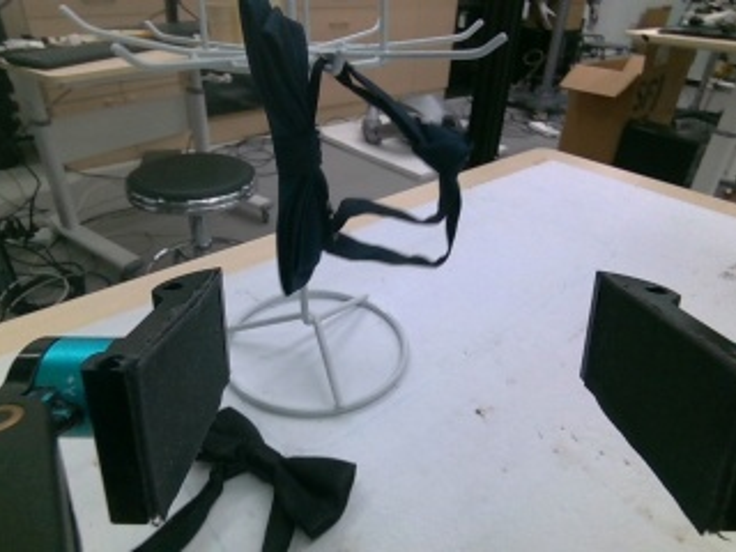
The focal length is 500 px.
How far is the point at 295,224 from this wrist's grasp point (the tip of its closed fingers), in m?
0.100

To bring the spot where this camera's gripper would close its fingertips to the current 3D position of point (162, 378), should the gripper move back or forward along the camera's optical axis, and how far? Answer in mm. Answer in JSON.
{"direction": "back", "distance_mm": 42}

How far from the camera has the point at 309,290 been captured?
1.376 feet

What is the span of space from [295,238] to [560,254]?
38.0 centimetres

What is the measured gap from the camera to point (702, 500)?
0.232 ft

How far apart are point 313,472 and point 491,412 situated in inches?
4.93

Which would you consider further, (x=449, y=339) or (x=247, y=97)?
(x=247, y=97)

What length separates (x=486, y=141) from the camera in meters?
1.604

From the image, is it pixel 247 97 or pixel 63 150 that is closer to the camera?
pixel 63 150

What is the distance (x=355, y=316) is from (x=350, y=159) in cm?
237.1

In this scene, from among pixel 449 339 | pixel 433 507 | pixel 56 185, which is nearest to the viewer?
pixel 433 507

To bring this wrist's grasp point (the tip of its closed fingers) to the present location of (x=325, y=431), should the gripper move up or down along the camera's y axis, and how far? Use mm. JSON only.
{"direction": "down", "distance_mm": 88}

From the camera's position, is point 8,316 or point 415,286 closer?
point 415,286

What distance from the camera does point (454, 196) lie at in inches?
8.51

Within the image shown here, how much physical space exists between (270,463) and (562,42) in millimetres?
4098

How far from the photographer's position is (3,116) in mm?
2219

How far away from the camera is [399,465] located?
284 millimetres

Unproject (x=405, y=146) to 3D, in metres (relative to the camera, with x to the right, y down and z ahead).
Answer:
(0.205, -0.707, 2.711)

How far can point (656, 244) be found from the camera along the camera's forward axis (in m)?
0.537

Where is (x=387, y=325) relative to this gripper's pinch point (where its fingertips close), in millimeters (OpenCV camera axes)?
(8, 33, 281)

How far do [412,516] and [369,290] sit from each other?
209 mm

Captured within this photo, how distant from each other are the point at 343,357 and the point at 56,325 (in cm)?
24.1

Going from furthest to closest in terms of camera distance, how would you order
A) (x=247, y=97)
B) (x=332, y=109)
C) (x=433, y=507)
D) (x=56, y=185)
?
(x=332, y=109), (x=247, y=97), (x=56, y=185), (x=433, y=507)

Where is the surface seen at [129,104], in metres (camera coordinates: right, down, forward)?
(-0.847, -0.610, 1.738)

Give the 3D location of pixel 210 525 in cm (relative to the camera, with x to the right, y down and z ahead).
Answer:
(-7.9, 12.5, 24.6)

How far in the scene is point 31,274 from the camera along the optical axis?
150.7 centimetres

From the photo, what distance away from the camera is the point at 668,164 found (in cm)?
211.1
